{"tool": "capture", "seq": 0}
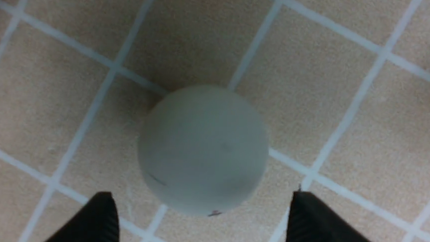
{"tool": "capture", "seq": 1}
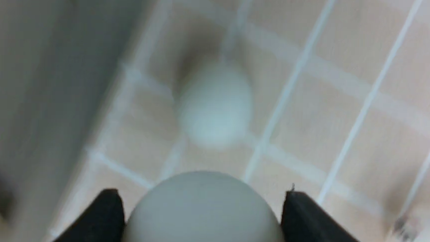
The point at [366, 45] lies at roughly 228mm from the camera.
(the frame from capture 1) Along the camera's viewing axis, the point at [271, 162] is 234mm out.
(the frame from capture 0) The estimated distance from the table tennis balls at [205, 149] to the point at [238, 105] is 18mm.
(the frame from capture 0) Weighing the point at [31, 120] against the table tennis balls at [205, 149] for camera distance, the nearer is the table tennis balls at [205, 149].
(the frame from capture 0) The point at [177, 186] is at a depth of 126mm.
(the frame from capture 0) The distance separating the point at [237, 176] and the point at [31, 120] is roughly 81mm.
